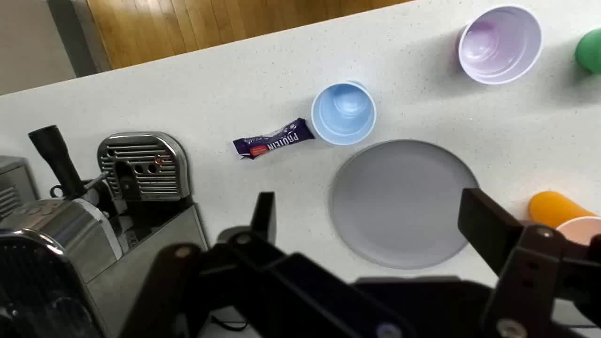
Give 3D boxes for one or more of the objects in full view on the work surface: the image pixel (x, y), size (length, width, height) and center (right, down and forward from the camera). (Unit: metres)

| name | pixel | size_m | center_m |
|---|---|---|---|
| light purple cup | [504, 42] | [0.090, 0.072, 0.110] | [0.263, -0.168, 0.466] |
| light blue cup | [344, 113] | [0.090, 0.084, 0.094] | [0.072, -0.094, 0.547] |

